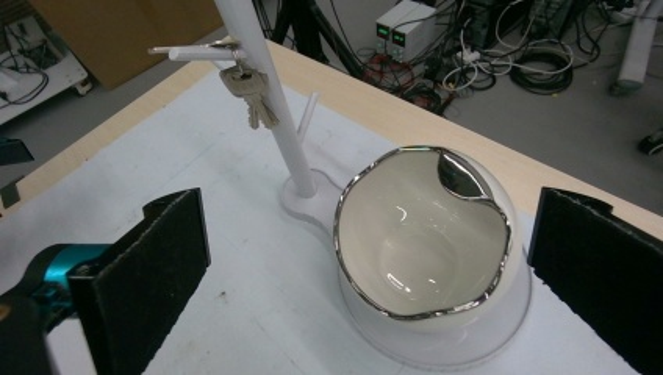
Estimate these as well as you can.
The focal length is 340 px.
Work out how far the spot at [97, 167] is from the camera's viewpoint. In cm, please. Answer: 45.7 centimeters
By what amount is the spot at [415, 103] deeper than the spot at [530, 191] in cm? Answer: 94.7 centimeters
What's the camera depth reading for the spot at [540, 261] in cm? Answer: 9.1 centimeters
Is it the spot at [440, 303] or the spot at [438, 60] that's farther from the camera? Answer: The spot at [438, 60]
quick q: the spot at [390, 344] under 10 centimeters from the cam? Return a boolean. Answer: False
